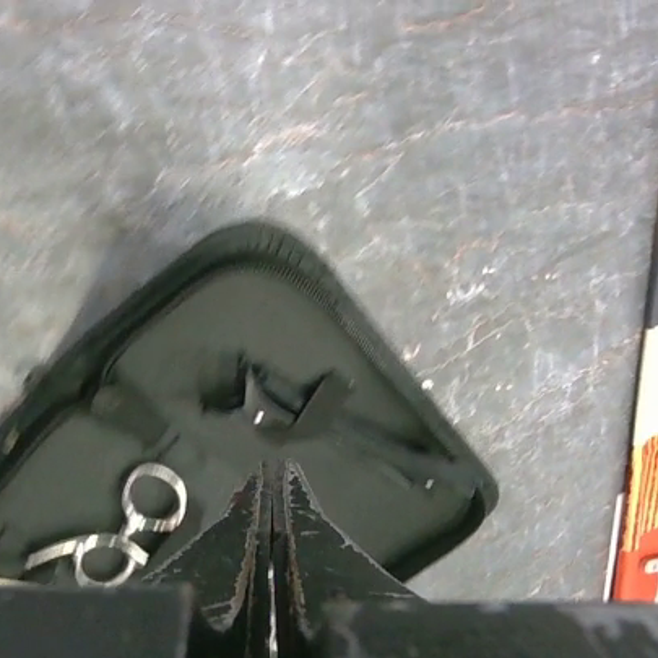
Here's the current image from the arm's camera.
Starting your eye at the scissors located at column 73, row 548 in the image and moving it to the black pouch, does your gaze move right or left?

Right.

Would pulling the scissors toward the black pouch mean dragging it to the left in the image?

No.

